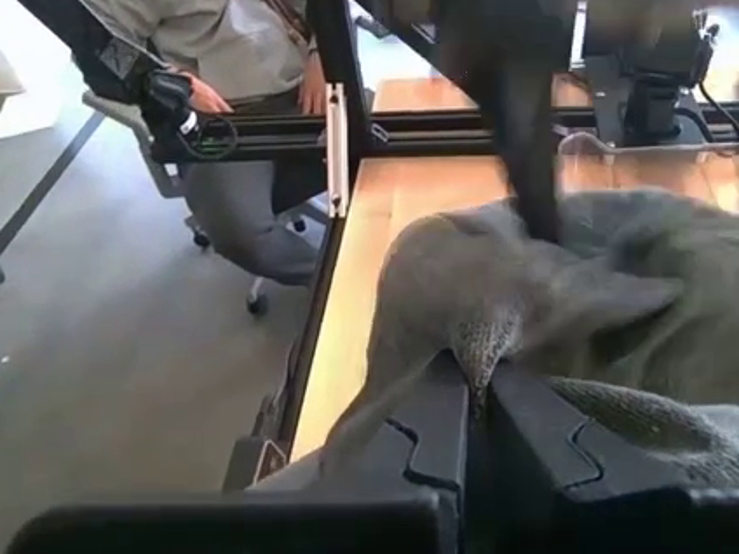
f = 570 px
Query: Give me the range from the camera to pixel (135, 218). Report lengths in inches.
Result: 87.1 in
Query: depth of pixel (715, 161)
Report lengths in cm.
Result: 63.1 cm
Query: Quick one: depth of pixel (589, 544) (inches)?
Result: 2.0 in
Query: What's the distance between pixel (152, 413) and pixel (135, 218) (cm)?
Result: 89.8 cm
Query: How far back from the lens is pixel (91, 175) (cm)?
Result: 246.2 cm
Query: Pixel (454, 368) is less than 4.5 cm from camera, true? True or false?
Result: false
